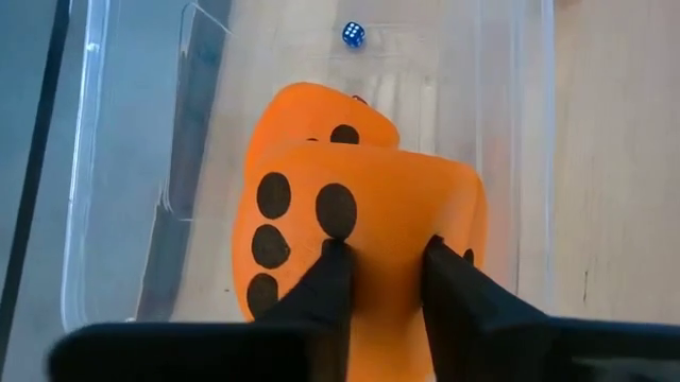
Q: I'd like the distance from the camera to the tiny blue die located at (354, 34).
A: 27 cm
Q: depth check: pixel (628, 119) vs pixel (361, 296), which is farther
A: pixel (628, 119)
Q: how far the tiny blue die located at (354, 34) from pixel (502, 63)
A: 12 cm
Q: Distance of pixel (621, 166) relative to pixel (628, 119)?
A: 4 cm
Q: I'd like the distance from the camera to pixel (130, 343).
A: 4 cm
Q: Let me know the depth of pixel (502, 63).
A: 26 cm
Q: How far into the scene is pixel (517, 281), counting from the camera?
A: 25 cm
